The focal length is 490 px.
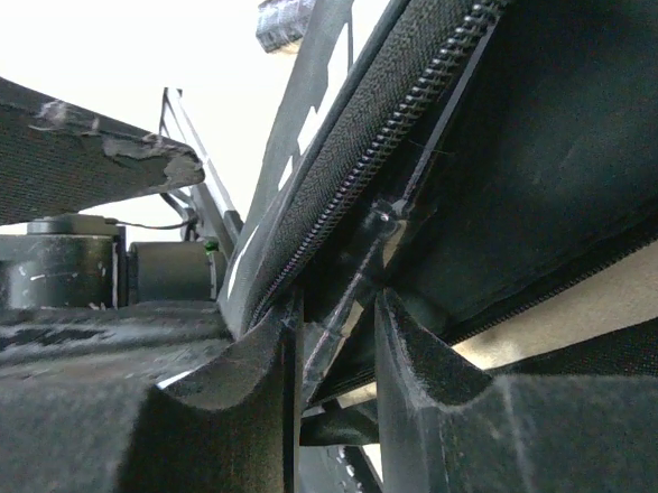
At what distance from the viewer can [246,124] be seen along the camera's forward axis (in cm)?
35.3

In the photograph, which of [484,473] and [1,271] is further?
[1,271]

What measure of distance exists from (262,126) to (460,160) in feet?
0.729

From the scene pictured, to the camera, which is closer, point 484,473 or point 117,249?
point 484,473

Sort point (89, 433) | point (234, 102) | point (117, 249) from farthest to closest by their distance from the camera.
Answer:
point (234, 102)
point (117, 249)
point (89, 433)

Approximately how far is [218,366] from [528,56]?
0.321 ft

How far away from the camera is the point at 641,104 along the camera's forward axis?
103 mm

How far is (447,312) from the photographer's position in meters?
0.157

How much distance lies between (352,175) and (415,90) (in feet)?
0.071

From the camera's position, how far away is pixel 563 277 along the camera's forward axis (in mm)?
123

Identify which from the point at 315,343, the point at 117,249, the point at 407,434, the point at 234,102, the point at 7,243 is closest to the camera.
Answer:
the point at 407,434

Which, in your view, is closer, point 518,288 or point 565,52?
point 565,52

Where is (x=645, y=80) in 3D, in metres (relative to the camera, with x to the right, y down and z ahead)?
(0.068, -0.036, 0.102)

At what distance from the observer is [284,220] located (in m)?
0.115

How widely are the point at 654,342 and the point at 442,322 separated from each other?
0.209ft

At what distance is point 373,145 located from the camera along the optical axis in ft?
0.315

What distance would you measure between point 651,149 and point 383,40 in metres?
0.065

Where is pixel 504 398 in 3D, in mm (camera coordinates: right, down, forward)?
(14, 12, 38)

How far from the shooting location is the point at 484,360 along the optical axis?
15.5 centimetres

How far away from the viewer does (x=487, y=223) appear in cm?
13.3

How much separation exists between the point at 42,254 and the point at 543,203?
274 millimetres

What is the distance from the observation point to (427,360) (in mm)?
88

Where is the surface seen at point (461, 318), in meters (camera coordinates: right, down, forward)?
(0.042, 0.023, 0.154)
